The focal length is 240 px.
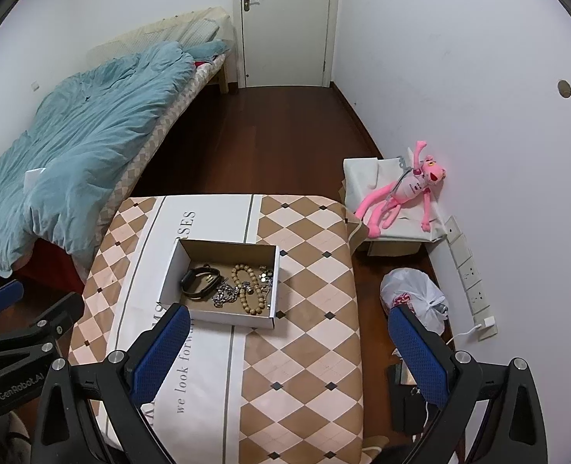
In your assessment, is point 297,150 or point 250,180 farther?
point 297,150

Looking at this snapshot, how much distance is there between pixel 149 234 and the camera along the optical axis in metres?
0.475

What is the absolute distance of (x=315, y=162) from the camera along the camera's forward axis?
1.345 meters

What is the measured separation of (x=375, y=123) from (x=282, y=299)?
4.349 feet

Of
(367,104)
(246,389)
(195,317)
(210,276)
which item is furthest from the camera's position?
(367,104)

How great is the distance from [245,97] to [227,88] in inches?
10.90

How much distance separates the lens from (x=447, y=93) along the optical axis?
60.0cm

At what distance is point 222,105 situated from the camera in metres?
1.857

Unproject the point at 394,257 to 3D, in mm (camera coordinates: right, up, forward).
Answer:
(465, -107, 941)

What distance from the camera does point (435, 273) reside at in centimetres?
81.0

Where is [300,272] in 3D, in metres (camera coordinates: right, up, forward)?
(0.027, -0.073, 0.429)

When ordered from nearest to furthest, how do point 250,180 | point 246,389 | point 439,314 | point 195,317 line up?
point 246,389 < point 195,317 < point 439,314 < point 250,180

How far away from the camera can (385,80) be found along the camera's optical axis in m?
1.039

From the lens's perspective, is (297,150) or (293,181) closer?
(293,181)

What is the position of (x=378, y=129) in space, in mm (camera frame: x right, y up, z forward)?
(555, 622, 1271)

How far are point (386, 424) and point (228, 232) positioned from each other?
2.626 ft

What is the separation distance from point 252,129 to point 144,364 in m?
1.694

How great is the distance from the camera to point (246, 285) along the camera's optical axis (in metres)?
0.403

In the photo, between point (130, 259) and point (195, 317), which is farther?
point (130, 259)

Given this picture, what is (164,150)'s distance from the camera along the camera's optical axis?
1.426m

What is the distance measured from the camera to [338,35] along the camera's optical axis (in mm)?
1604

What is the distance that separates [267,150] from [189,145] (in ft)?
1.810

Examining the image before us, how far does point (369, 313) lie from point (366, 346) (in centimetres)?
12.8
